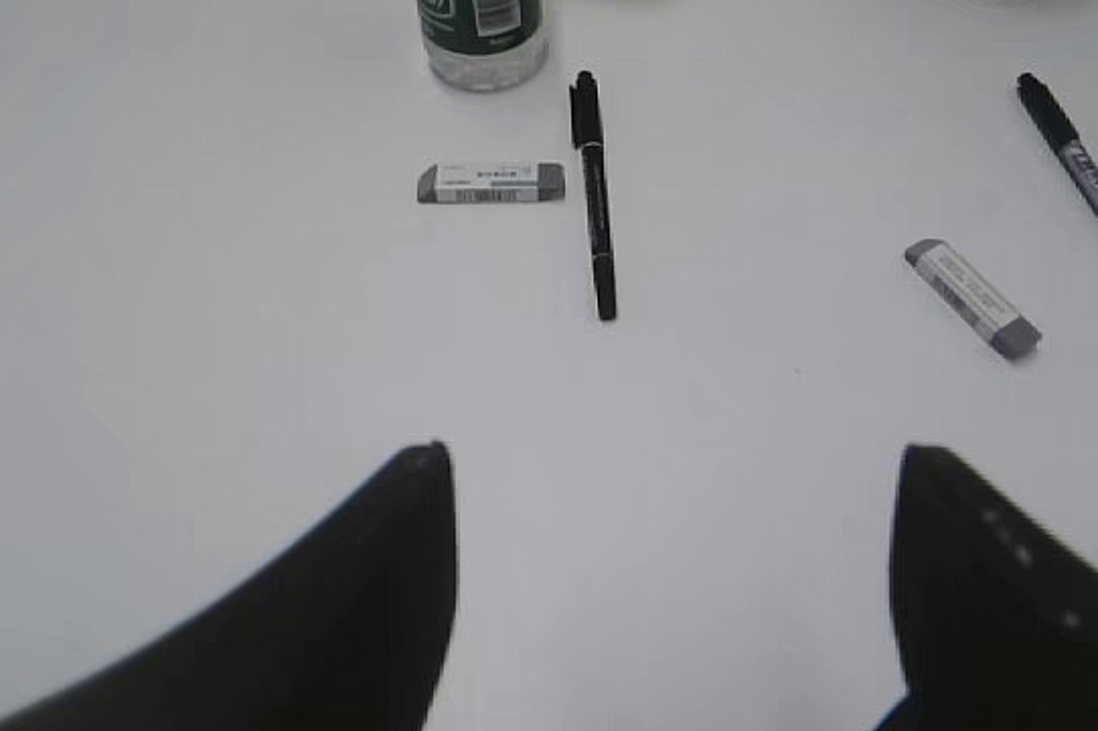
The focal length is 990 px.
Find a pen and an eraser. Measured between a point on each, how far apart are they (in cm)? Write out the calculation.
Pen: pixel (596, 191), depth: about 44.1 cm
Eraser: pixel (487, 183), depth: about 44.1 cm
Offset in the image plane: about 4.9 cm
Depth offset = 44.1 - 44.1 = 0.0 cm
Total distance = sqrt(offset in the image plane^2 + depth offset^2) = sqrt(4.9^2 + 0.0^2) = 4.9 cm
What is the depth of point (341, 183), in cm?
45.2
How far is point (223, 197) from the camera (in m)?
0.445
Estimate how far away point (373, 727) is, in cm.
9.2
